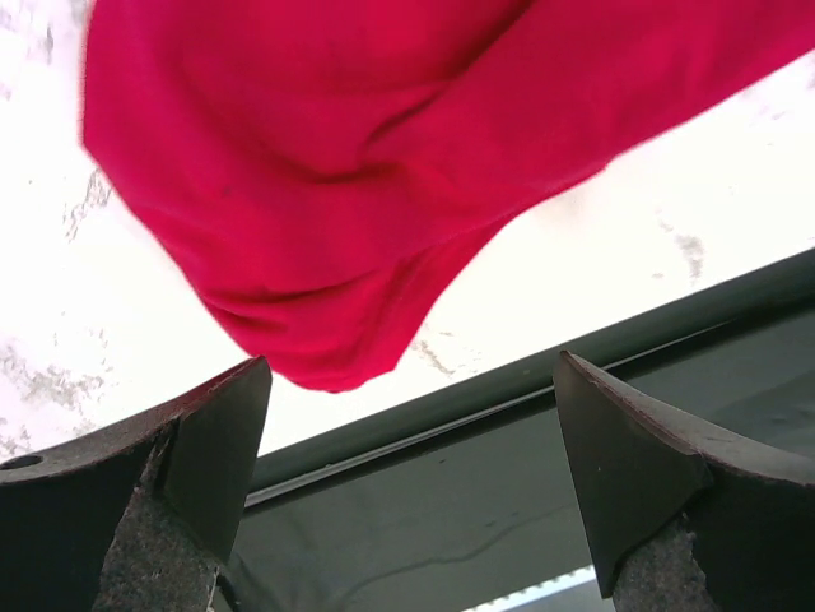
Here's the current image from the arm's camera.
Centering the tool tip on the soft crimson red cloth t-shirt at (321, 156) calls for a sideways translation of 4 centimetres to the left.
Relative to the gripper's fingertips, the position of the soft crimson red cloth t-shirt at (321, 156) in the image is higher.
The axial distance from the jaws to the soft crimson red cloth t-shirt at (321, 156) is 11 centimetres.
